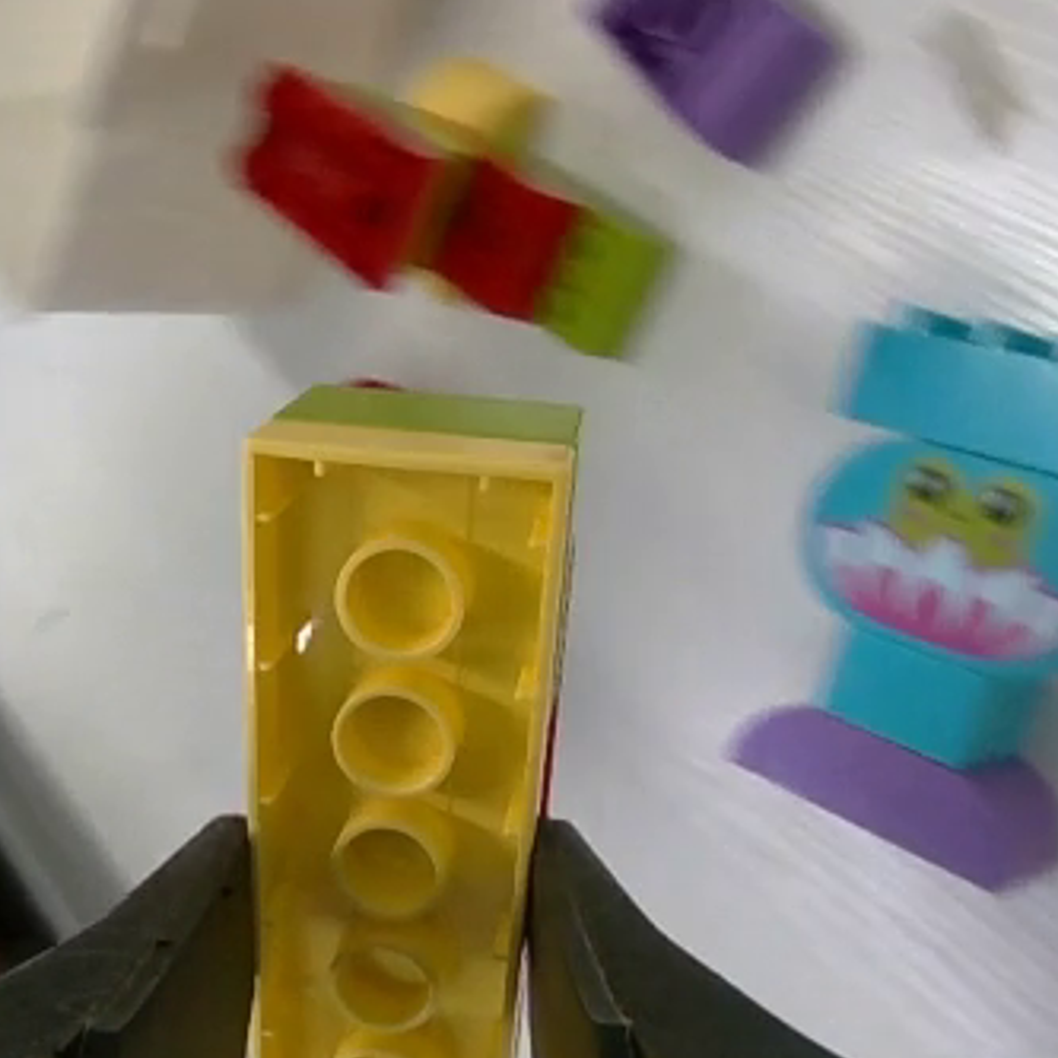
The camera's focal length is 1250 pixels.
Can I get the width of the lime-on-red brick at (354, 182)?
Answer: 3.1 cm
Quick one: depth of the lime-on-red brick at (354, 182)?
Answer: 28.4 cm
